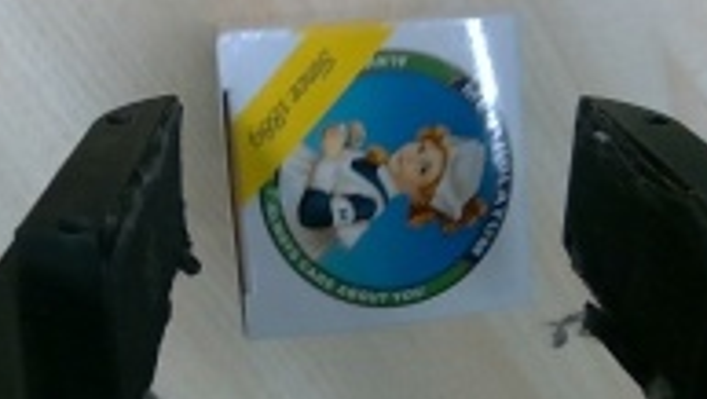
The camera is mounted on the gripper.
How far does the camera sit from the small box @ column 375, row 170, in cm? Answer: 11.6
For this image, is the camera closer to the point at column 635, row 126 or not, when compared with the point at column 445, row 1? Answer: yes
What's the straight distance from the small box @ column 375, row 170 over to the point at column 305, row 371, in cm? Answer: 9.0
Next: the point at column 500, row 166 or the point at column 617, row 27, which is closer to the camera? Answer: point at column 500, row 166
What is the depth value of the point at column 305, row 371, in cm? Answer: 19.3
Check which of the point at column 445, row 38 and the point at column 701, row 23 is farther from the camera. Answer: point at column 701, row 23
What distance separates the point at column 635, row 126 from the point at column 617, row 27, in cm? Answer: 10.0
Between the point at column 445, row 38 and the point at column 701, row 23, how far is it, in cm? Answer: 10.3
